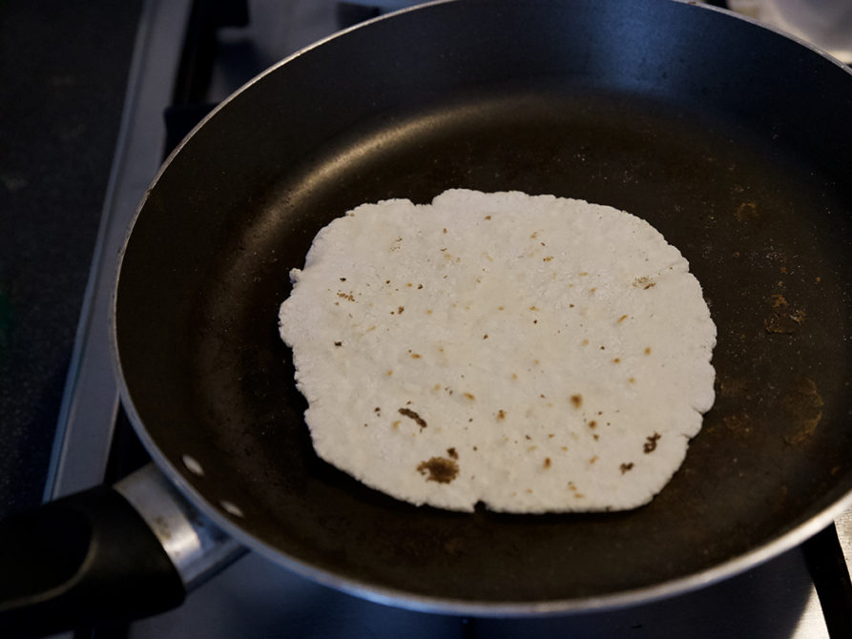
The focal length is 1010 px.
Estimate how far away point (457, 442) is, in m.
0.309
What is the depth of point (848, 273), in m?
0.347
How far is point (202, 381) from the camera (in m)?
0.331
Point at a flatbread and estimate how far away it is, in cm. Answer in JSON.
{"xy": [499, 351], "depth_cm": 32.4}
